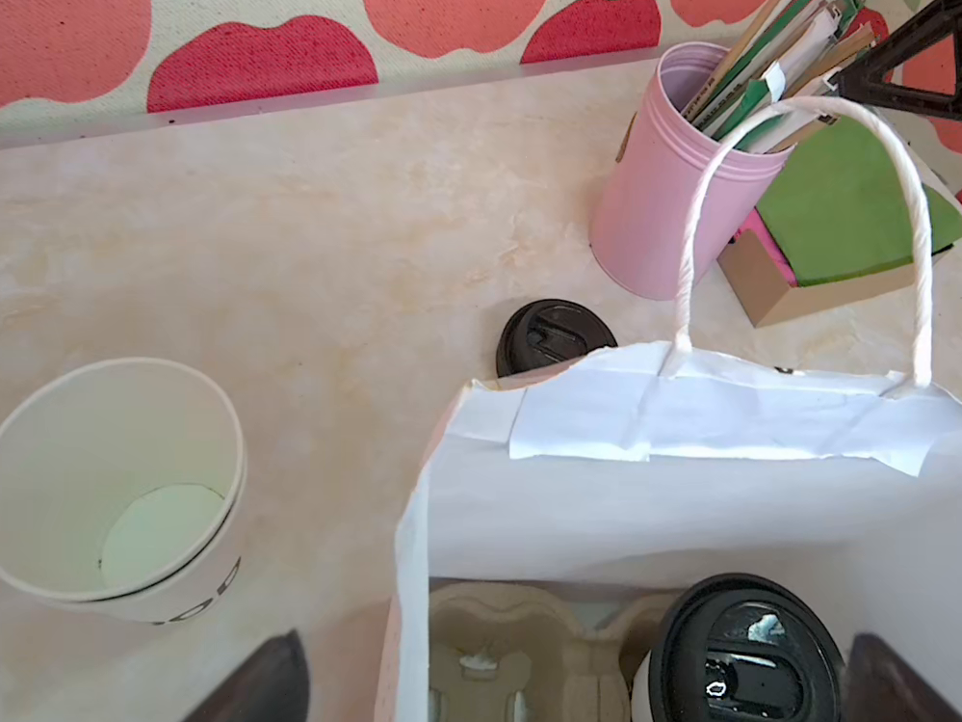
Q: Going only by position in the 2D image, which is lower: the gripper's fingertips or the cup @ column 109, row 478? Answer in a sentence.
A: In the 2D image, the gripper's fingertips appear lower than the cup @ column 109, row 478.
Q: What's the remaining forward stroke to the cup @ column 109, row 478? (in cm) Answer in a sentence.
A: The approach depth from the fingertips to the cup @ column 109, row 478 is about 17.8 centimeters.
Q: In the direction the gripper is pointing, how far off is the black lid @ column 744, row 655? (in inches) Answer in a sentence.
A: Counting only the direction the gripper points, the black lid @ column 744, row 655 is ahead of the jaw tips by 4.5 inches.
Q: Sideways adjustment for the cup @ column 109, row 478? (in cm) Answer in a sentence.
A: To be in line with the cup @ column 109, row 478, the fingertips should slide 22.3 centimeters left.
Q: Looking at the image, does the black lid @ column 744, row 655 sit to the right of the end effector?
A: Yes.
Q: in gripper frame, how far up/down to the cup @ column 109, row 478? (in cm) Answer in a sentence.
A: For the arm to point straight at the cup @ column 109, row 478, its up/down shift in the gripper frame is 12.5 centimeters down.
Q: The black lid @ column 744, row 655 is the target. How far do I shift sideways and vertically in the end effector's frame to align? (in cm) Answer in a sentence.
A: To line the gripper up with the black lid @ column 744, row 655 in its own frame, it should move 7.0 centimeters right and 15.6 centimeters down.
